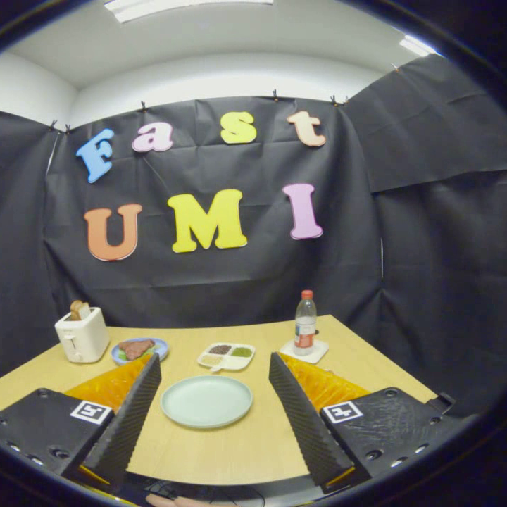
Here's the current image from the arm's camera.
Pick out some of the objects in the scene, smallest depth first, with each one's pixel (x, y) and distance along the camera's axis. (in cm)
1. light green plate: [202, 401]; 41.0 cm
2. white toaster: [86, 340]; 54.4 cm
3. plastic bottle: [305, 316]; 58.0 cm
4. white divided tray: [215, 362]; 59.6 cm
5. brown steak: [132, 350]; 63.0 cm
6. blue plate: [160, 347]; 69.2 cm
7. colorful foam letter: [92, 153]; 99.0 cm
8. colorful foam letter: [156, 136]; 100.6 cm
9. colorful foam letter: [98, 246]; 101.4 cm
10. colorful foam letter: [304, 124]; 101.5 cm
11. colorful foam letter: [238, 127]; 102.3 cm
12. black curtain: [256, 147]; 103.9 cm
13. colorful foam letter: [305, 227]; 105.1 cm
14. colorful foam letter: [223, 214]; 106.0 cm

